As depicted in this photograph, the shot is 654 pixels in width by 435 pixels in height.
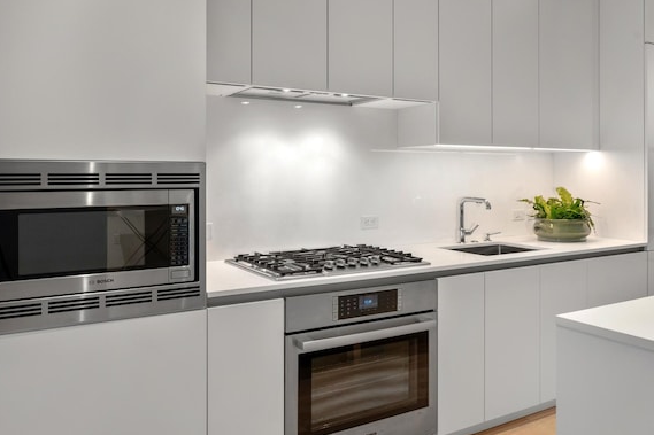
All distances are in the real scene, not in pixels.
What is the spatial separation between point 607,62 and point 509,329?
2.05 meters

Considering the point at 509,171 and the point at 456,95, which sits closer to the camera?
the point at 456,95

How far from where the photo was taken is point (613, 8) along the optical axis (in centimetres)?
383

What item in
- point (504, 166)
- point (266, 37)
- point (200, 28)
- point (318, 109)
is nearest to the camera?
point (200, 28)

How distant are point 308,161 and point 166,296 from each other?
1295 millimetres

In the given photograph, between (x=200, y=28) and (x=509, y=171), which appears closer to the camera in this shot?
(x=200, y=28)

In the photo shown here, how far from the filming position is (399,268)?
263 cm

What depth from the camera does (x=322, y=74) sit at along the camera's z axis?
2.71 metres

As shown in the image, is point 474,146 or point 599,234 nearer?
point 474,146

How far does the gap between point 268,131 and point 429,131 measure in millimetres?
889

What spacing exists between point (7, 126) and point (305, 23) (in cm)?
140

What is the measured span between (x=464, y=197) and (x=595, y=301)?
1.00 m

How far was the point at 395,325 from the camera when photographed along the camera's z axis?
260 centimetres

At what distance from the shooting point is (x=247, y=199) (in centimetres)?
294

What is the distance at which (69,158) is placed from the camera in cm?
189

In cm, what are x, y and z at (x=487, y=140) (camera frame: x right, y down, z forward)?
(93, -45, 333)

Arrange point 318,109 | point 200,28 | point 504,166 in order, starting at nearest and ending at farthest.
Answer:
point 200,28, point 318,109, point 504,166

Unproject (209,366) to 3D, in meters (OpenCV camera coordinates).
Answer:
(-0.44, 0.56, 2.15)

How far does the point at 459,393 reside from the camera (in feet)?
9.42

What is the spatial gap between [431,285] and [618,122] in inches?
80.2

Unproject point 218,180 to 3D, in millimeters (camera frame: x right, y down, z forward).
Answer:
(-540, -184, 2854)

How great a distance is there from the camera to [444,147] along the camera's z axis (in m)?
3.37

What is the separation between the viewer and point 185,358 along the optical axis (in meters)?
2.09
